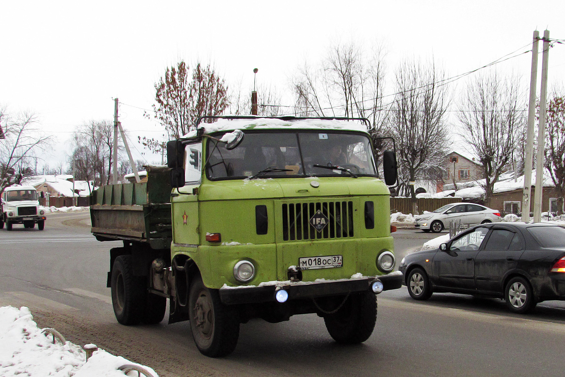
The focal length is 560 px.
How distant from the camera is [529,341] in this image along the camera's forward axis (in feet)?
20.9

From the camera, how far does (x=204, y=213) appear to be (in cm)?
554

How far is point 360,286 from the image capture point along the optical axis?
18.2 ft

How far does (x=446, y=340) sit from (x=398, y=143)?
1314 inches

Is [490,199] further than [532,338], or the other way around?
[490,199]

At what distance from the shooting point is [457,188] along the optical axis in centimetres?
6956

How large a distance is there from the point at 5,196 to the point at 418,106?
26638 mm

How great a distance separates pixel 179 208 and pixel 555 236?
5.77 m

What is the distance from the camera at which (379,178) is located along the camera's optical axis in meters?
6.26

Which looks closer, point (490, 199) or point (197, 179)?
point (197, 179)

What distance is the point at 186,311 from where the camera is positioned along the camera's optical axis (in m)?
6.47

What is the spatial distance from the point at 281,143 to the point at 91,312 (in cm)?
497

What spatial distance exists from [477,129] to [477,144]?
4.50ft

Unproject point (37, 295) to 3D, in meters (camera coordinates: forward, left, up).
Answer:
(10.62, 4.62, -2.02)

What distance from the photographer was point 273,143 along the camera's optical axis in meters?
5.84

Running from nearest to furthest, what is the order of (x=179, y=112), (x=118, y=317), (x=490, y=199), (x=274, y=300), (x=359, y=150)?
(x=274, y=300), (x=359, y=150), (x=118, y=317), (x=179, y=112), (x=490, y=199)

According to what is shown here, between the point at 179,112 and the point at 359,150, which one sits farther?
the point at 179,112

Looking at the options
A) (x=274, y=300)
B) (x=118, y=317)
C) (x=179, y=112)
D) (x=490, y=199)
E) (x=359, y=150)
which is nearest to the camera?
(x=274, y=300)

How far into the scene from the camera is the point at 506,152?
40156 millimetres

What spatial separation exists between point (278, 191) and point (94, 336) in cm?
334

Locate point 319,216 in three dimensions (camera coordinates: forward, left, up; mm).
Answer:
(5535, -363, -275)

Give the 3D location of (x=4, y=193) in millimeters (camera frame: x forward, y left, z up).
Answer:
(33656, 16593, -295)

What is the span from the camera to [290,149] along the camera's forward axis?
231 inches
